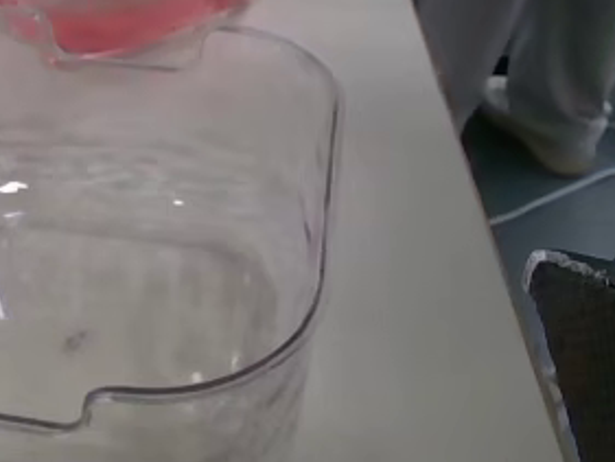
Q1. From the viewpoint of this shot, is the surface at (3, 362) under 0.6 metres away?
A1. yes

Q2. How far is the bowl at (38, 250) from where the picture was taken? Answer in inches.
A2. 11.7

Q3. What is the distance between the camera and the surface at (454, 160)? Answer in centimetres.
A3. 36.6

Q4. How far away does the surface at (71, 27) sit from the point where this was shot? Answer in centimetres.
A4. 38.1

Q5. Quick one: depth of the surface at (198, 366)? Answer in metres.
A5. 0.265

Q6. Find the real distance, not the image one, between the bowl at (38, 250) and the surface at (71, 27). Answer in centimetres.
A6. 13.1

